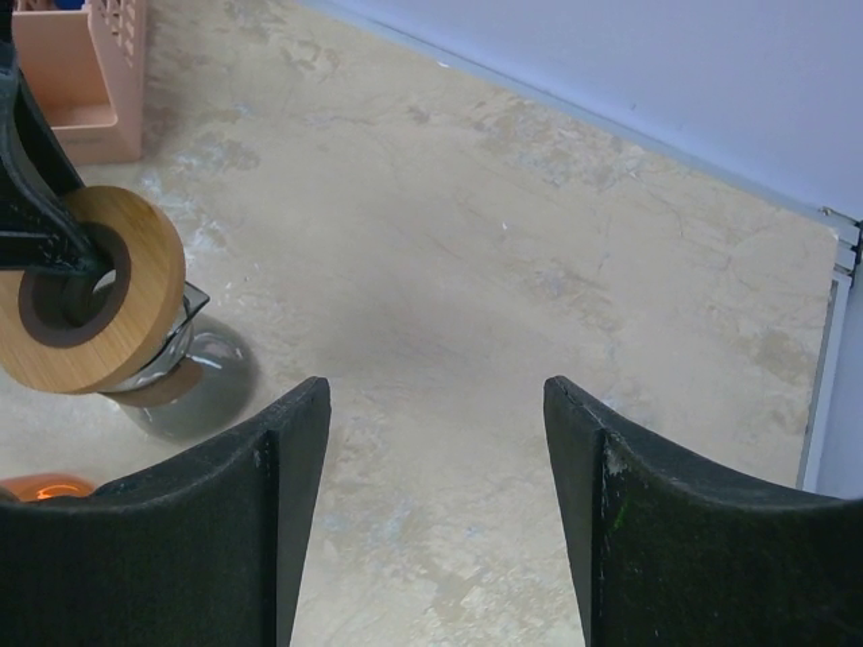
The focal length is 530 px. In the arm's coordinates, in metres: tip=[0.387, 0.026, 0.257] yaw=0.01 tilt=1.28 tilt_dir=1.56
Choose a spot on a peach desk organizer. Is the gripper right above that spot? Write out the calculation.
Peach desk organizer: pixel (82, 57)
Spot straight below the gripper: (407, 482)
Offset right in the picture ≈ -0.266 m
Offset up in the picture ≈ 0.313 m
Picture right, in the arm's axes = (cos(yaw), sin(yaw)) = (cos(0.01), sin(0.01)) = (1.000, 0.010)
Picture up, in the arm's axes = (-sin(yaw), cos(yaw)) = (-0.010, 1.000)
Move = offset right · picture right + offset up · picture up = -0.266 · (1.000, 0.010) + 0.313 · (-0.010, 1.000) = (-0.269, 0.310) m
Target = tip + move = (0.387, 0.026) + (-0.269, 0.310) = (0.118, 0.336) m
Distance to move = √((-0.269)² + 0.310²) = 0.410 m
Lined up (within 0.02 m)? 0.410 ≥ 0.02, so no
